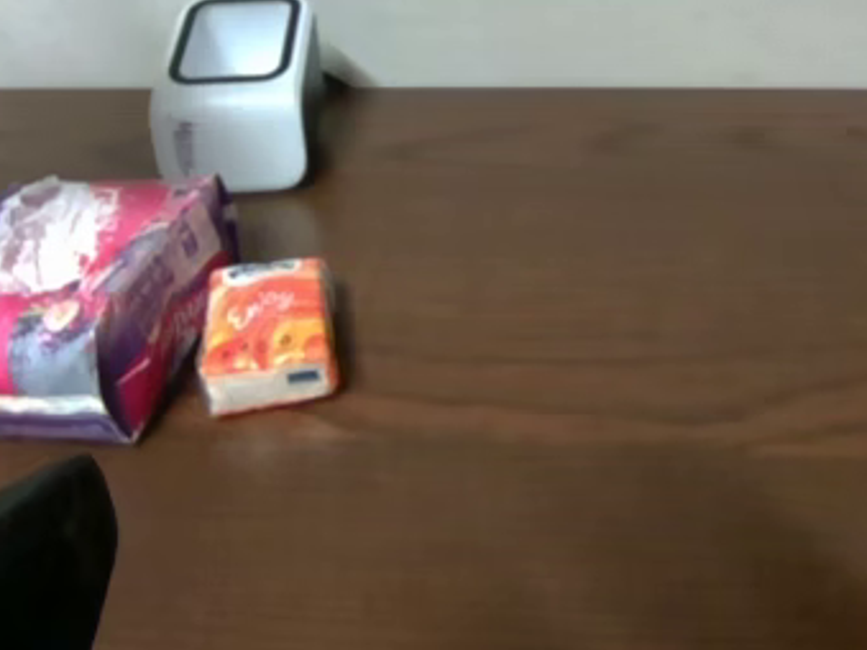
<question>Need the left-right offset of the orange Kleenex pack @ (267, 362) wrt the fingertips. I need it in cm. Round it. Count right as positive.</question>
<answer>-10</answer>
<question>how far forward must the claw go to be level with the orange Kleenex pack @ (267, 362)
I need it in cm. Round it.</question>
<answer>20</answer>
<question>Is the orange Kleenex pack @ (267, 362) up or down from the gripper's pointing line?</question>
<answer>down</answer>
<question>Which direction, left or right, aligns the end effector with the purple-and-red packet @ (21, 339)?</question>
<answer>left</answer>
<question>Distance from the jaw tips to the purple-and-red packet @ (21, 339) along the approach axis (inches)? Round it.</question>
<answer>7</answer>
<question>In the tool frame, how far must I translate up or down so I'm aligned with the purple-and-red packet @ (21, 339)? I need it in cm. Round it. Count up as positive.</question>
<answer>-9</answer>
